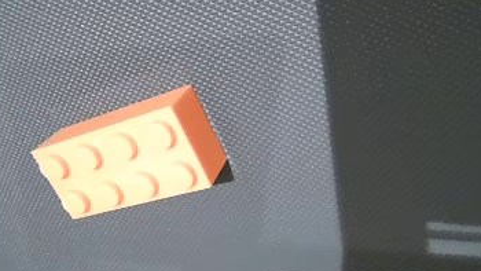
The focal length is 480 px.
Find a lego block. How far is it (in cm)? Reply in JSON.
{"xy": [150, 150], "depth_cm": 8.4}
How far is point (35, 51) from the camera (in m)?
0.10
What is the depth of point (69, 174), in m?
0.09
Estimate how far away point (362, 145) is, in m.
0.08
